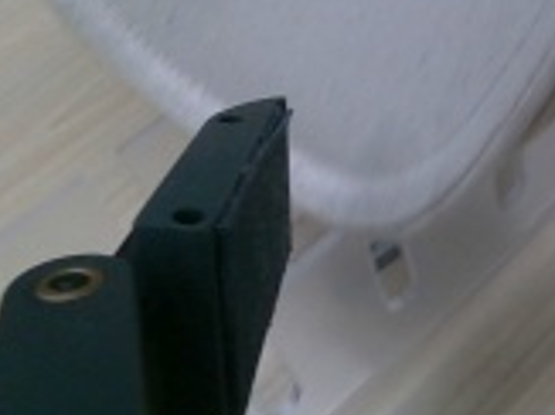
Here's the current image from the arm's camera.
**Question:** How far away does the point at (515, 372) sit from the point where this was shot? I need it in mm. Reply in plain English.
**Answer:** It's 196 mm away.

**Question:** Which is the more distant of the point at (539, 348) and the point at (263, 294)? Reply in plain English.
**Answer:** I think the point at (539, 348).

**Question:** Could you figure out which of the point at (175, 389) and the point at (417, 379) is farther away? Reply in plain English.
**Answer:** The point at (417, 379) sits farther back.

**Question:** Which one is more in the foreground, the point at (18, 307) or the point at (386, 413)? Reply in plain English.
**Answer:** The point at (18, 307) is in front.

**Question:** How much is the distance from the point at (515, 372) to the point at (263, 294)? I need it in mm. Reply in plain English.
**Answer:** Somewhere around 126 mm.

